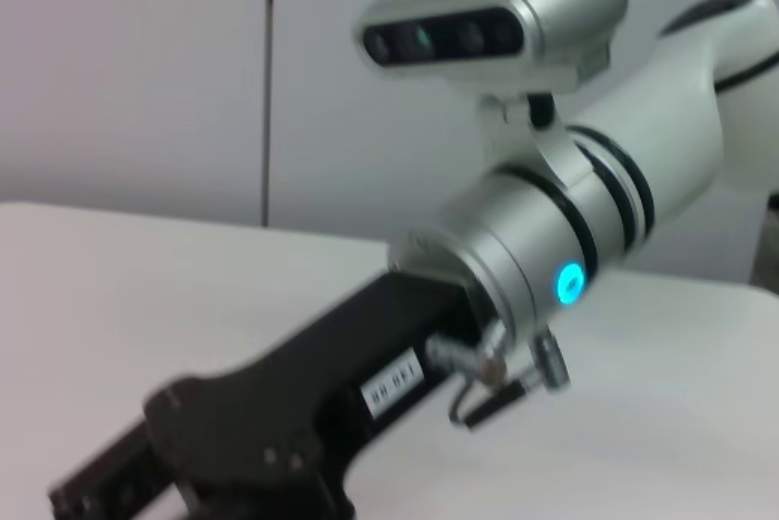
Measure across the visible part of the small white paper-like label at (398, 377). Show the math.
Real span ≈ 2.1 cm
Edges: (366, 403), (419, 361)
Span in the image = √((419 - 366)² + (403 - 361)²) = 68 px
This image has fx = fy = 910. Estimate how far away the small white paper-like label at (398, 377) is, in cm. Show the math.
Distance = focal length · real span / span in the image = 910 · 2.1 / 68 = 28.1 cm
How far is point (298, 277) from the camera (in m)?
0.615
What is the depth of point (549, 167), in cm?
32.9
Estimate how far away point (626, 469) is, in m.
0.461
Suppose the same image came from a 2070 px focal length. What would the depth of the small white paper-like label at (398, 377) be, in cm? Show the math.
Distance = focal length · real span / span in the image = 2070 · 2.1 / 68 = 63.9 cm
